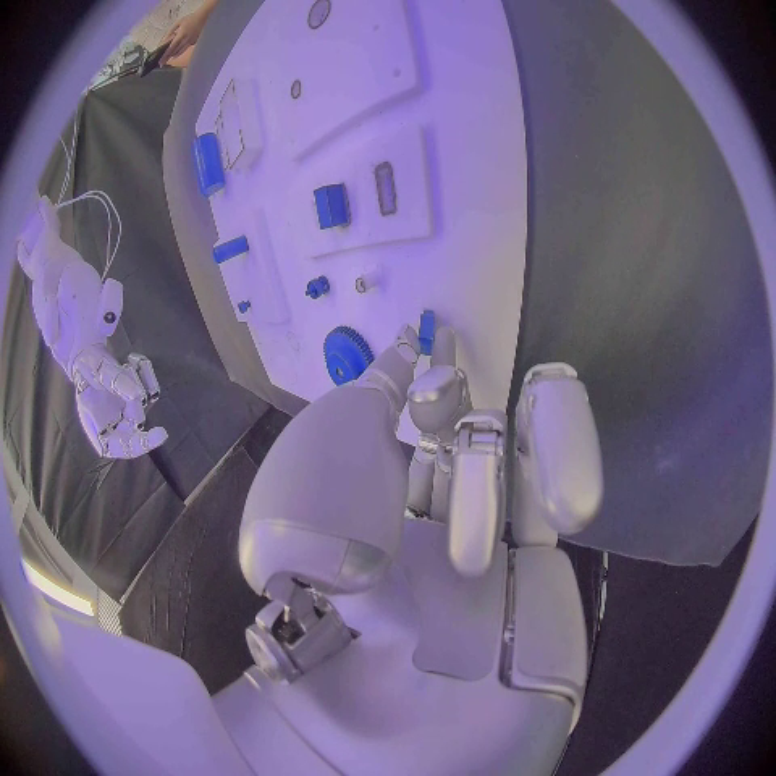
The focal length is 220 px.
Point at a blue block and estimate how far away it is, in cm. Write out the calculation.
Location: (332, 209)
Endpoints: (329, 186), (335, 225)
Span in the image = sqrt((335 - 329)**2 + (225 - 186)**2) = 39 px
Real span ~ 2.1 cm
Depth = focal length * real span / span in the image = 220 * 2.1 / 39 = 11.8 cm
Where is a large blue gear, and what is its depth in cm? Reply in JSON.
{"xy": [346, 354], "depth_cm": 19.2}
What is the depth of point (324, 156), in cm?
11.6
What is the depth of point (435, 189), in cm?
10.0
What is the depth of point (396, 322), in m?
0.17
